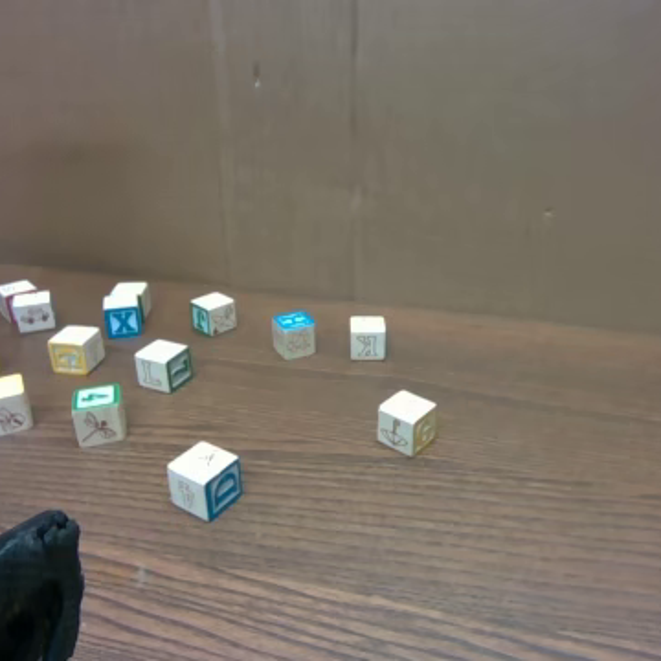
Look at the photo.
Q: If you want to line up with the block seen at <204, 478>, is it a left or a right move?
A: Left, as far as I can tell.
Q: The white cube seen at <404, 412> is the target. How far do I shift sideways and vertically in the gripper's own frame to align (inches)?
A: It's 0.3 inches right and 5.9 inches down.
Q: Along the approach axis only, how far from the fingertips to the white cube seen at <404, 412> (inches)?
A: It's 10.8 inches.
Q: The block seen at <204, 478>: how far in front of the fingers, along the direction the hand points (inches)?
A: Something like 7.9 inches.
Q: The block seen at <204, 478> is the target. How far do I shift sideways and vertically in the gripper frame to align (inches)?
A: It's 4.2 inches left and 5.8 inches down in the gripper's frame.
